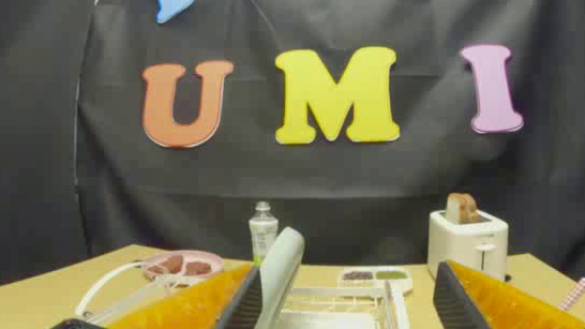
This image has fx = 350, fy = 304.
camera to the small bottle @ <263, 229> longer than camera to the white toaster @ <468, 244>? yes
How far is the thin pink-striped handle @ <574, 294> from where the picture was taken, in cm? Looks like 23.0cm.
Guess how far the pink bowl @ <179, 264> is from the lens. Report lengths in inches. Somewhere near 31.7in.
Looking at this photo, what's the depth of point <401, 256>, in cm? Close to 92.2cm.
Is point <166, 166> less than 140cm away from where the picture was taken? yes
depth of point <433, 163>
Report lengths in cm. The camera is 90.8cm from point <433, 163>.
